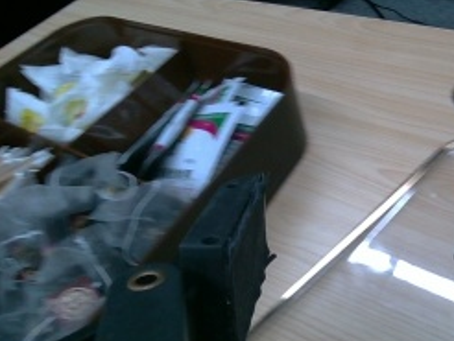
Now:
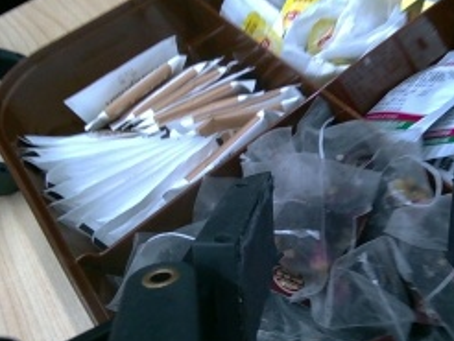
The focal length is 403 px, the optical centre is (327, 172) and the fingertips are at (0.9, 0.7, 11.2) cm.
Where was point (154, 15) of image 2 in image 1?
out of view
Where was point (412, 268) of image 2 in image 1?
[114, 236]
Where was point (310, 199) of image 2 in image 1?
[46, 215]
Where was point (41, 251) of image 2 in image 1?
out of view
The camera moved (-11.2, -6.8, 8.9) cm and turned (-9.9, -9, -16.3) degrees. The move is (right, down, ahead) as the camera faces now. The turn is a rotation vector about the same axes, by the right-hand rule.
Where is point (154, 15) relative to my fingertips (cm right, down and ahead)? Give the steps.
Same point in image 1: out of view, so can't triangulate
Depth: about 23.7 cm
Right of the camera: about -10.3 cm
Down from the camera: about -9.4 cm
Offset = (right, down, depth) - fingertips = (-10.3, -9.4, 23.7) - (0.9, 0.7, 11.2) = (-11.2, -10.1, 12.5) cm
Between the fingers? no
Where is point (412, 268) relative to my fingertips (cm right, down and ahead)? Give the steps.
Same point in image 1: (114, 236)
Lens distortion: small
Corrected for the turn = (114, 236) rotated by (9.9, 9, 16.3) degrees = (190, 115)
Disparity in x = 190 - 412 = -222 px
Pixels from centre = 190 - 327 = -137 px
Depth = (focal length * move right - pixels from centre * move ahead) / disparity = (403 * (-11.2) - (-137) * 8.9) / (-222) = (-4513.6 - (-1219.3)) / (-222) = -3294.3 / (-222) = 14.8 cm
Right of the camera = (x - centre x) * depth / focal length = (412 - 327) * 14.8 / 403 = 3.1 cm
Down from the camera = (y - centre y) * depth / focal length = (268 - 172) * 14.8 / 403 = 3.5 cm
Offset = (right, down, depth) - fingertips = (3.1, 3.5, 14.8) - (0.9, 0.7, 11.2) = (2.2, 2.8, 3.6) cm
Between the fingers? no
